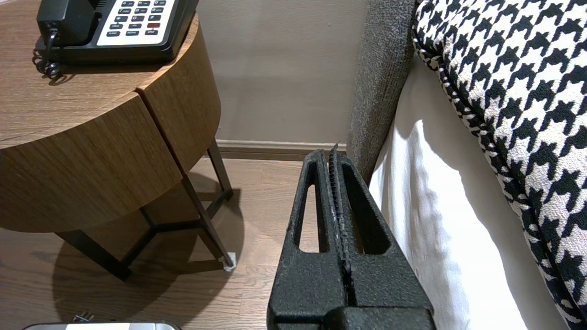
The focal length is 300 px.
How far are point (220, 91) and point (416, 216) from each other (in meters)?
0.680

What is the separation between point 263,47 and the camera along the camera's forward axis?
28.69 inches

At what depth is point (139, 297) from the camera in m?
0.787

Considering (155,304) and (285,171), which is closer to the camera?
(155,304)

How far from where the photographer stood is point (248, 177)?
1022 mm

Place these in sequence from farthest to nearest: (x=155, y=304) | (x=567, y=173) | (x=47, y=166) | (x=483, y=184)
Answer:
1. (x=155, y=304)
2. (x=47, y=166)
3. (x=483, y=184)
4. (x=567, y=173)

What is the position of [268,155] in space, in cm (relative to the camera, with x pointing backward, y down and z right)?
(-104.9, -4.6, -10.1)

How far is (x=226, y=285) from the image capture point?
81.0 cm

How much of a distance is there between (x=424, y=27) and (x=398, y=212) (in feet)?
0.728

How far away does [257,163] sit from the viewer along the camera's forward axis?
1.060m

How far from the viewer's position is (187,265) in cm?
84.2

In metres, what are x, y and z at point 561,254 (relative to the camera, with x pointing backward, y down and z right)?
(-0.162, 0.048, 0.146)

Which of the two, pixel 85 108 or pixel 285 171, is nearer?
pixel 85 108

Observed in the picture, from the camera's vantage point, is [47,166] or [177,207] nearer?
[47,166]

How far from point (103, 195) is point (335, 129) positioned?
28.03 inches

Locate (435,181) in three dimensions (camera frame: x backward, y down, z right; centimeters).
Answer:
(-29.7, 1.3, 14.0)

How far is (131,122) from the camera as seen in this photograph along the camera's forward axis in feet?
1.075

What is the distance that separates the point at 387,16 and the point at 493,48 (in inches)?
7.24

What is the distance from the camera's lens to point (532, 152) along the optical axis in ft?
0.621

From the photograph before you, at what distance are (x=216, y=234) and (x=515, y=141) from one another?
0.598m

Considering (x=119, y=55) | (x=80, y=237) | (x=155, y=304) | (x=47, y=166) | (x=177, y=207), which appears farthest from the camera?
(x=177, y=207)

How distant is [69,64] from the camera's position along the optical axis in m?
0.346

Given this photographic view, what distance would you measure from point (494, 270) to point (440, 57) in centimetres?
19.9
